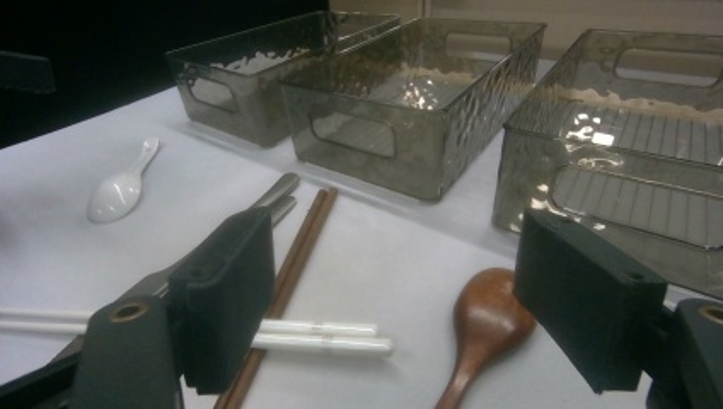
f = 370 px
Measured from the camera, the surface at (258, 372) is 190 millimeters away.
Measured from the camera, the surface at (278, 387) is 183 millimeters away.
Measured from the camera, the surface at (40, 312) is 233 millimeters away.
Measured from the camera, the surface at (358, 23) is 530 millimeters away.
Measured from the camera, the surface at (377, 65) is 423 millimeters away.
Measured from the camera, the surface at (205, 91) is 391 millimeters away.
